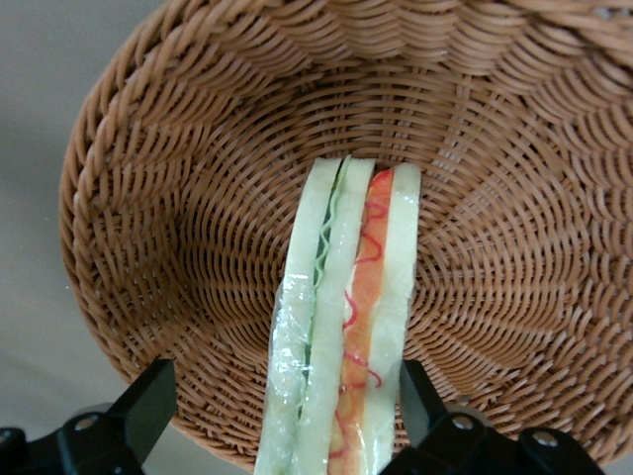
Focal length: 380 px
* **sandwich (x, y):** (285, 385)
* **the basket seen at (178, 247) target offset from the fingertips:** left 6.9 cm, up 3.9 cm, forward 6.6 cm
